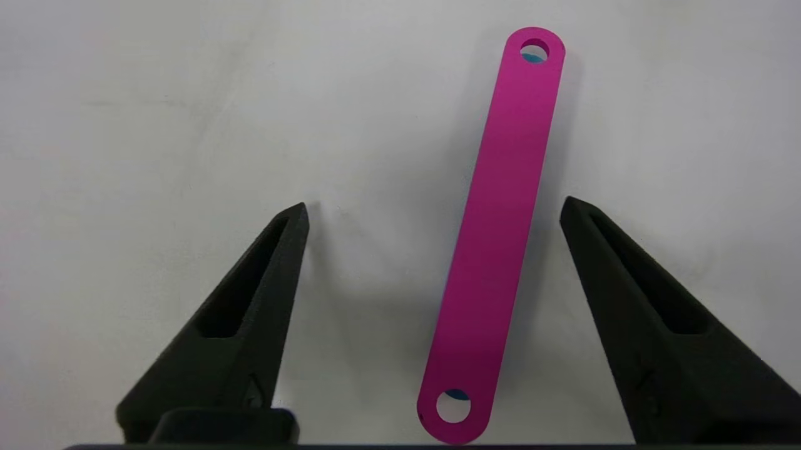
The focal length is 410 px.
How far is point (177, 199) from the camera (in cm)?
13.7
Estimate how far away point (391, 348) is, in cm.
12.5
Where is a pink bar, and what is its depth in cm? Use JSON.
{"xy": [465, 357], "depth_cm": 11.2}
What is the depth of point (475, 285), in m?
0.117
